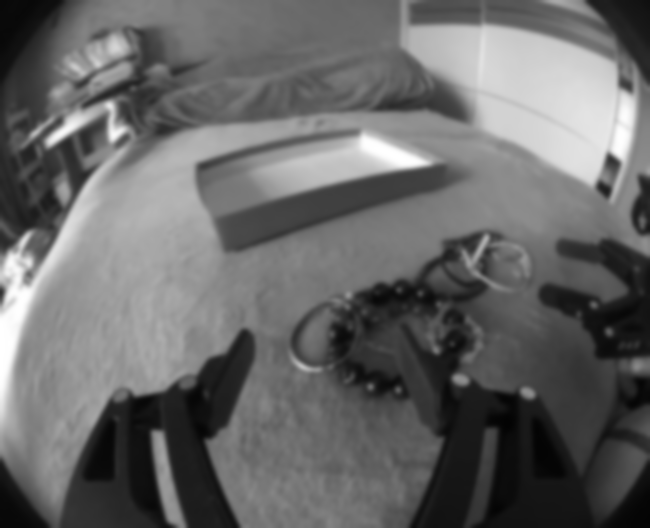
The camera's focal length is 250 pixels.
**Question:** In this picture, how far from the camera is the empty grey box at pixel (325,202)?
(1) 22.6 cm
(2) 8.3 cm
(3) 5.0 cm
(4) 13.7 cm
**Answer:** 1

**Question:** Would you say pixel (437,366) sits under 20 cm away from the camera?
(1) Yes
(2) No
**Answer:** 1

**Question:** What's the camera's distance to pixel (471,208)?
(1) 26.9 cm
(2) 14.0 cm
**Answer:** 1

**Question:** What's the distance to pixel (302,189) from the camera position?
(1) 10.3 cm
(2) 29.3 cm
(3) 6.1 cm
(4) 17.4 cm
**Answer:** 2

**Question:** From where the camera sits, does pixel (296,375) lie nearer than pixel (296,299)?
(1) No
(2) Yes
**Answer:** 2

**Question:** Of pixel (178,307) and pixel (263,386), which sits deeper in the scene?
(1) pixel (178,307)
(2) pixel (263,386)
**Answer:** 1

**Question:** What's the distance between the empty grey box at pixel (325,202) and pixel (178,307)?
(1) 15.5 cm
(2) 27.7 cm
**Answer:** 1

